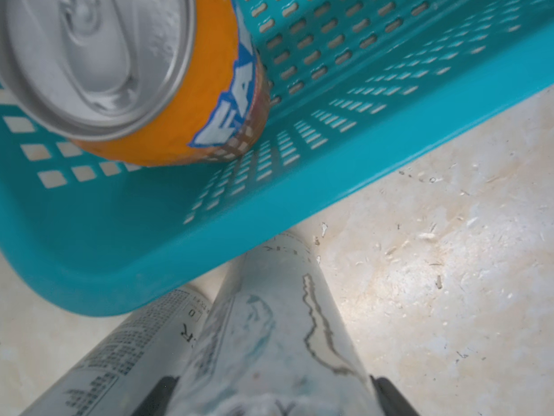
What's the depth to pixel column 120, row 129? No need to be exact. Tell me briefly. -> Close to 3 inches.
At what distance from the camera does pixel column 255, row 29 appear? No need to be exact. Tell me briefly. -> 7 inches.
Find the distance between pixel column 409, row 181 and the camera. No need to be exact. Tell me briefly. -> I'd estimate 7 inches.
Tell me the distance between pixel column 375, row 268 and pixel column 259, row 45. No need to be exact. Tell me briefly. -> approx 6 inches
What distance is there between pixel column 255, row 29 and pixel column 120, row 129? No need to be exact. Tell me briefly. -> That's roughly 5 inches.
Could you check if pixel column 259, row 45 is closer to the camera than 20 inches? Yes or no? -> Yes
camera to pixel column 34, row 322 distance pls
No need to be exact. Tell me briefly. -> Depth: 8 inches.
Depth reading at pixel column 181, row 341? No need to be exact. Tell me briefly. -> I'd say 6 inches.
